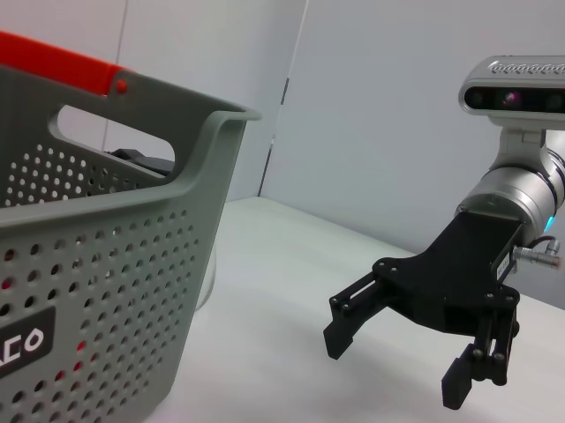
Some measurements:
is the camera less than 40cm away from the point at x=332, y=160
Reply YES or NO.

NO.

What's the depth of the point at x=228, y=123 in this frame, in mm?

270

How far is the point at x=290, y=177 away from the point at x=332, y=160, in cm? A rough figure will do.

8

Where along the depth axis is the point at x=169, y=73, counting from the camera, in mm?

627

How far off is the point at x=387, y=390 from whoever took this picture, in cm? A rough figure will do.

43

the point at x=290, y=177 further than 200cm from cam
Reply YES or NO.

NO.

